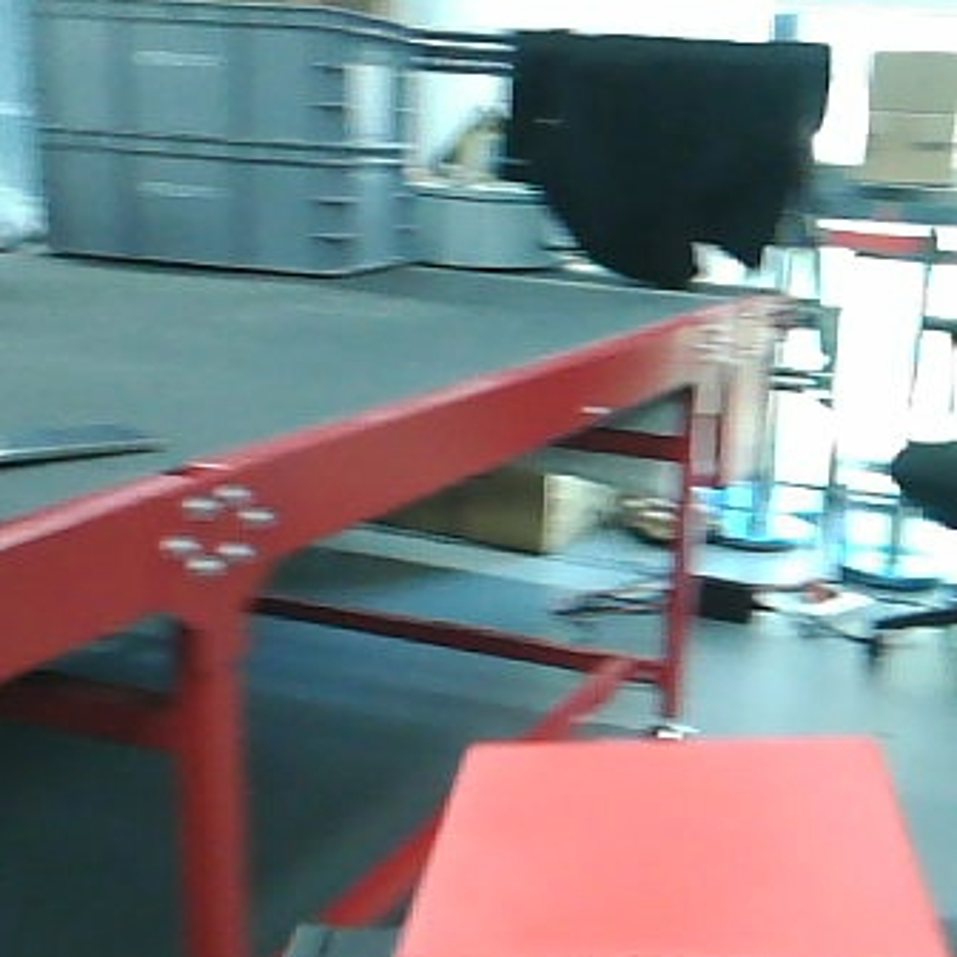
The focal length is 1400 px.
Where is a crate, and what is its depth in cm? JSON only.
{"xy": [266, 209], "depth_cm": 251.5}
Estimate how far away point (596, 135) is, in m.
2.650
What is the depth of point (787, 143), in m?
2.599
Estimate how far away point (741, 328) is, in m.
2.610
